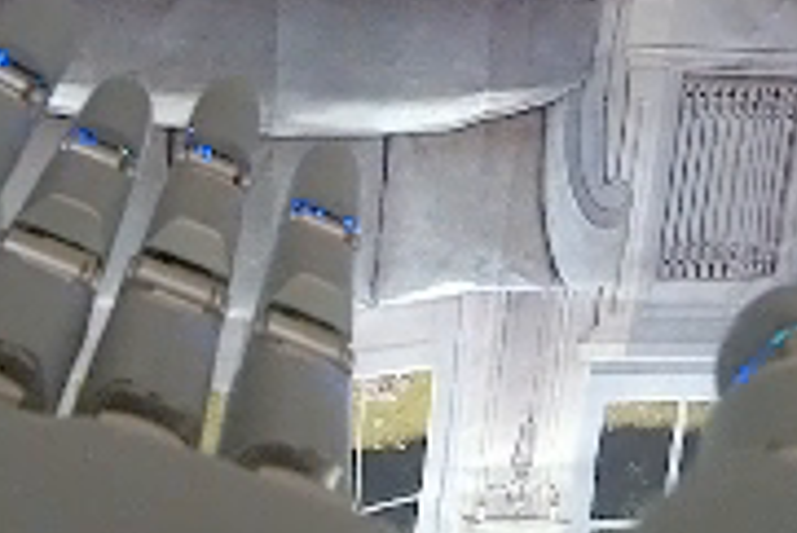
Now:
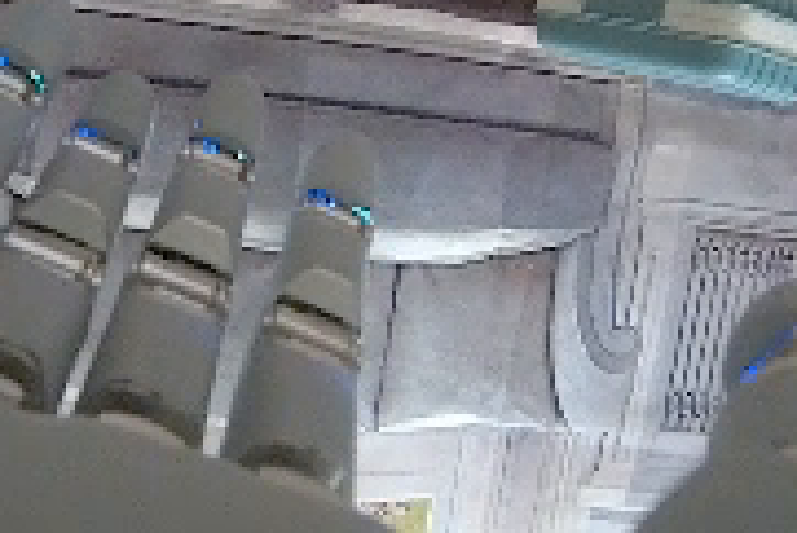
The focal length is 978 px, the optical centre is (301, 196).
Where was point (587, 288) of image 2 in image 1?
[577, 144]
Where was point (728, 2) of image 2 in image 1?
out of view
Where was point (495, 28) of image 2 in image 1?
out of view
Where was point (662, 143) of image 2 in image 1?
out of view
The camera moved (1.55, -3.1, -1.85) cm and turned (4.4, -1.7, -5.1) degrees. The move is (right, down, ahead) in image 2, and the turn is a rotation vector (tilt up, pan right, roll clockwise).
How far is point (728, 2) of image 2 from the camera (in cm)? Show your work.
In image 1: out of view, so can't triangulate
Estimated depth: about 41.2 cm
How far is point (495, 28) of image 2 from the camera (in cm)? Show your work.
In image 1: out of view, so can't triangulate
Estimated depth: about 87.5 cm
